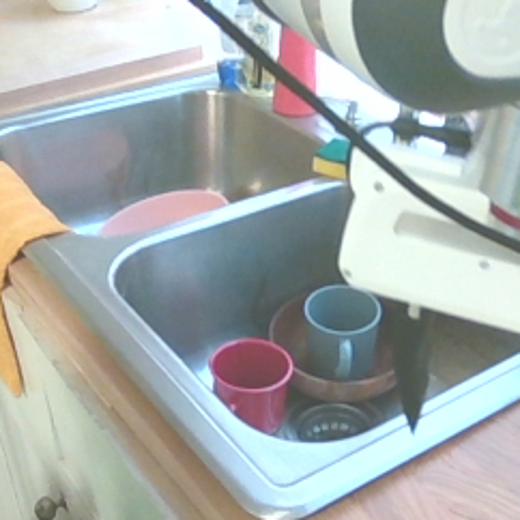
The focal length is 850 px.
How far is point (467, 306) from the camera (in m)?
0.441
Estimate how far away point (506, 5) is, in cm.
28.9
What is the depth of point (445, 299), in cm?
44.4
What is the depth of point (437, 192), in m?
0.415
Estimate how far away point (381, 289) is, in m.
0.455
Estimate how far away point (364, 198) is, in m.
0.432
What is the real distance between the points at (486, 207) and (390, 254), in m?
0.058
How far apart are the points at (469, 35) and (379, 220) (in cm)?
15.0
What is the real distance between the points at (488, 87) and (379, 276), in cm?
16.1
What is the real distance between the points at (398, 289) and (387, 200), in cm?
5.0
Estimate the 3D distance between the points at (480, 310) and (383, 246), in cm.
6.0
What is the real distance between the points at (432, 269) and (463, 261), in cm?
1.7
